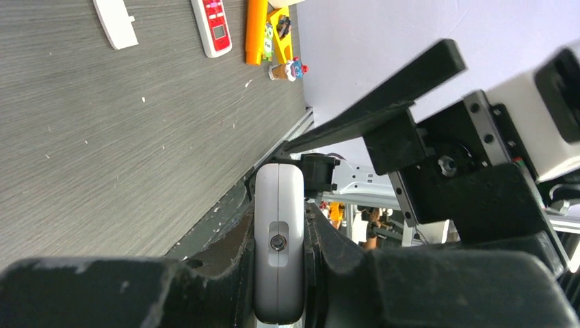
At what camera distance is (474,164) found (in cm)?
19.1

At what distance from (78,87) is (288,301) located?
0.931ft

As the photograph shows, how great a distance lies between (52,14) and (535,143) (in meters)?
0.359

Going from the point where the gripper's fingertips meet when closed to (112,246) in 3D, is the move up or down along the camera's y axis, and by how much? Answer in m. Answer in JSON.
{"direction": "down", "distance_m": 0.068}

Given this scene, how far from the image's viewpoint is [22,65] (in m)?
0.227

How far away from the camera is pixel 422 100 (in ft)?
2.459

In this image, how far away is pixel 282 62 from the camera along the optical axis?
0.641 metres

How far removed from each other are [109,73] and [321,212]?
284 mm

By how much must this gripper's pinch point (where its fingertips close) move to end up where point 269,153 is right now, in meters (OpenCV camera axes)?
(-0.041, -0.043, 0.495)

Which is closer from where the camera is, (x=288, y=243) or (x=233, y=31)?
(x=288, y=243)

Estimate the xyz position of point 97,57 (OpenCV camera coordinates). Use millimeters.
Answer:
(-184, -103, 279)

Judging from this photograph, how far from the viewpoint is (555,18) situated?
591 mm

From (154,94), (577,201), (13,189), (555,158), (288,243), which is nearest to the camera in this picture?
(288,243)

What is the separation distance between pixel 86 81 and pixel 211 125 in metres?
0.190

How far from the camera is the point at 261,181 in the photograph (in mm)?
100

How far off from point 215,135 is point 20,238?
268 millimetres

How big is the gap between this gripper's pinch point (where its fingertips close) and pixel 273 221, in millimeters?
54

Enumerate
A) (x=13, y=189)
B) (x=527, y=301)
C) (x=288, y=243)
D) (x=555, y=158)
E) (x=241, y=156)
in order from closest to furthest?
(x=527, y=301), (x=288, y=243), (x=555, y=158), (x=13, y=189), (x=241, y=156)

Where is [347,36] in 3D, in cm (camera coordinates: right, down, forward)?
(14.6, -32.4, 74.3)

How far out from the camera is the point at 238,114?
0.515 meters

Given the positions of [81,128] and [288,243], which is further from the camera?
[81,128]

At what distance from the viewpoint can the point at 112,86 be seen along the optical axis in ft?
0.970

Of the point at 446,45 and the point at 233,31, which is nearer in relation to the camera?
the point at 446,45

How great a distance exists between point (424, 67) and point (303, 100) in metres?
0.651

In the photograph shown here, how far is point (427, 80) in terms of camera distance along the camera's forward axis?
17.4 cm

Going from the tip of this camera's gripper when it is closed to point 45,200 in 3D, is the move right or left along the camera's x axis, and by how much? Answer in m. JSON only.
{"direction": "left", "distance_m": 0.205}

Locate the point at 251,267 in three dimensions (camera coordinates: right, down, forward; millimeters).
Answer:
(-12, 32, 93)
